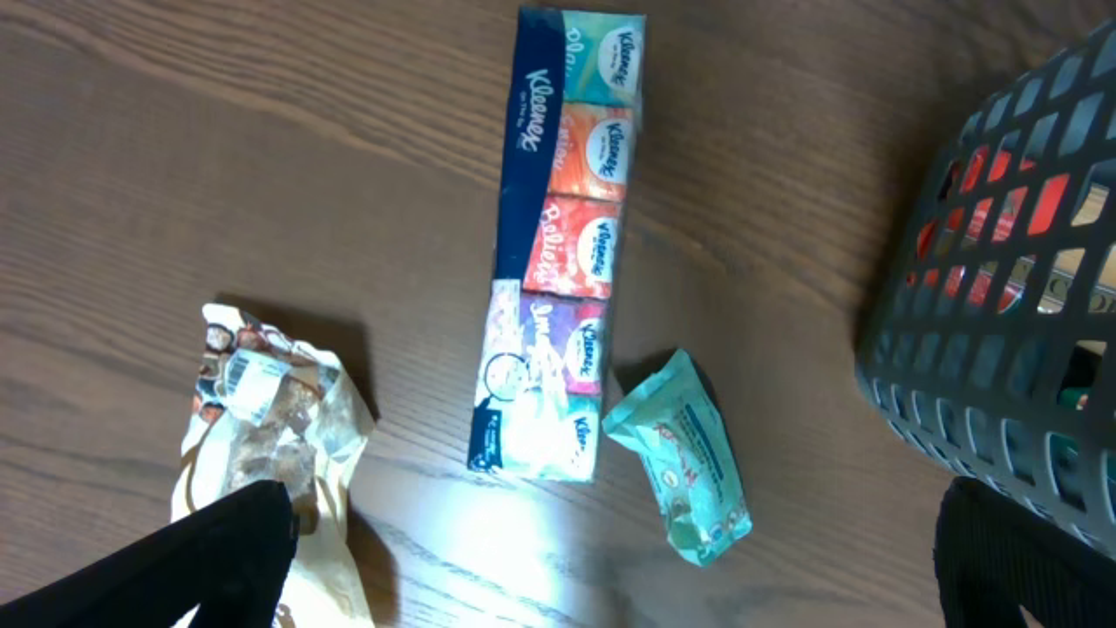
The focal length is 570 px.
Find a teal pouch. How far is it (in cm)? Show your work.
Location: (665, 424)
Endpoints: (641, 384), (732, 541)
Size in the image = √((732 - 641)² + (541 - 384)²) = 181 px
Actual size ≈ 11.4 cm
Depth = focal length × actual size / size in the image = 570 × 11.4 / 181 = 35.9 cm
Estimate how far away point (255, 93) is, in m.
0.372
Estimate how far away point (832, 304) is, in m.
0.381
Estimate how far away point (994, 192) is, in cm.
27.3
